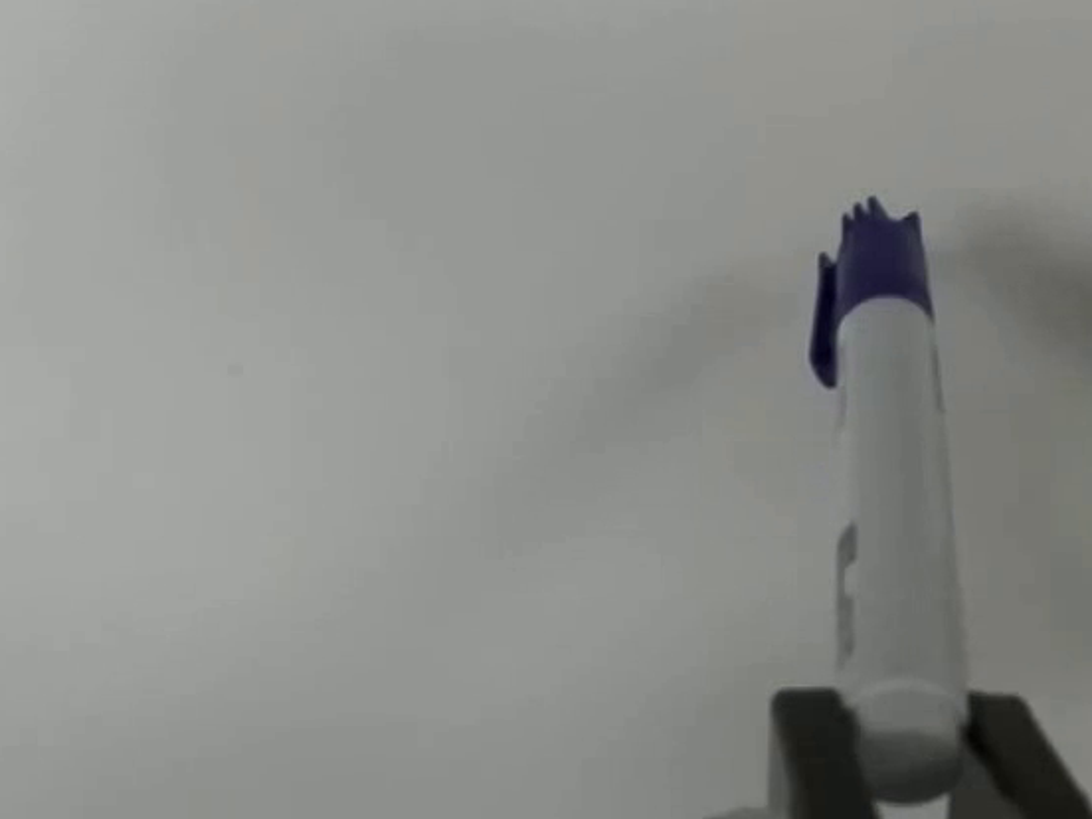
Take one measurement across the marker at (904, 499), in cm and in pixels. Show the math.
True size ≈ 1.4 cm
Edges: (843, 504), (950, 496)
Apparent size = √((950 − 843)² + (504 − 496)²) = 107 px
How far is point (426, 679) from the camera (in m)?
0.334
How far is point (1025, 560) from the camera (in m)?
0.306
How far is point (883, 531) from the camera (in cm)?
18.1
